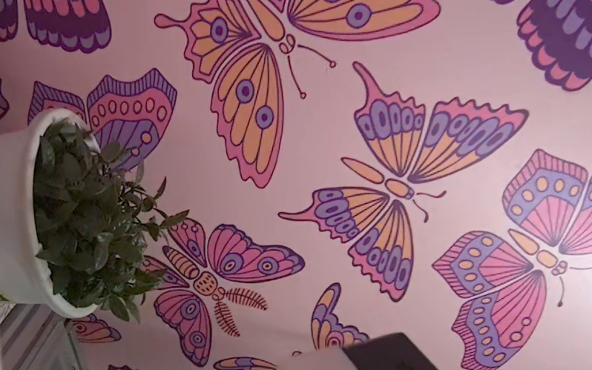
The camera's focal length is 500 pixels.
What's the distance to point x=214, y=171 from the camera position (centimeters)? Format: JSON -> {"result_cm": 55.0}
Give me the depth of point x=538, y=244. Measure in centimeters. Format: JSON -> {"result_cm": 58.4}
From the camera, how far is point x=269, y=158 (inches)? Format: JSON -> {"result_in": 21.5}
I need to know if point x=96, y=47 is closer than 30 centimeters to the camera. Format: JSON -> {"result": false}
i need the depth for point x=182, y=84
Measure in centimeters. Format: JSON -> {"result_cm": 51.8}
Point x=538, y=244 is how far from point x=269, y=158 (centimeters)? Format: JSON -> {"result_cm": 29.5}
